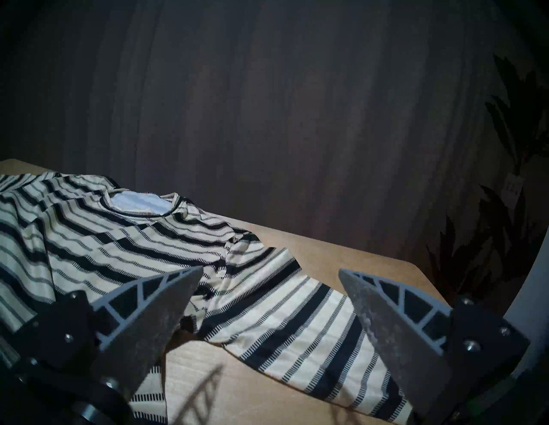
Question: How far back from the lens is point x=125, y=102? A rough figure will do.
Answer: 36 inches

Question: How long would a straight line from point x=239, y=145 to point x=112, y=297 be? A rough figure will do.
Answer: 38 inches

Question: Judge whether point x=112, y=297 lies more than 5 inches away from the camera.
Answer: no

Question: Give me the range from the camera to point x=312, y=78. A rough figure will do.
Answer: 33 inches

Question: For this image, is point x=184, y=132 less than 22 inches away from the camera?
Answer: no

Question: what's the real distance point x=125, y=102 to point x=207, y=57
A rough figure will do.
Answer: 18 inches

